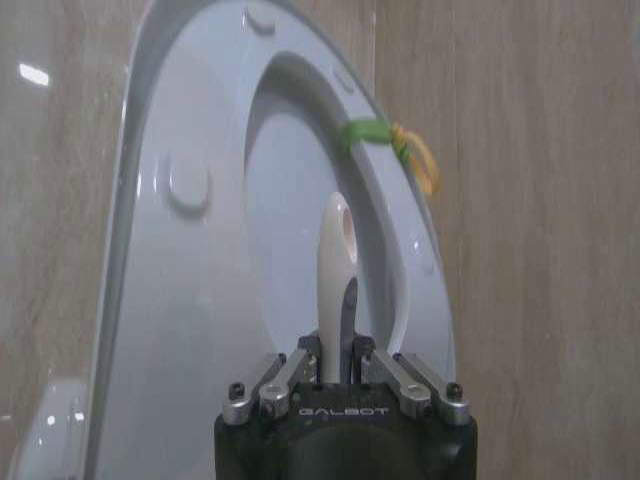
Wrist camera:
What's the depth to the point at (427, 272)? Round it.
39 cm.
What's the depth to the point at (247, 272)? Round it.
24 cm.
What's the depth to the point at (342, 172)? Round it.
46 cm.
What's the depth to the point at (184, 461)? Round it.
19 cm.
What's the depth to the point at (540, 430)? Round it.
59 cm.
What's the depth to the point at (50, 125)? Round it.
46 cm.
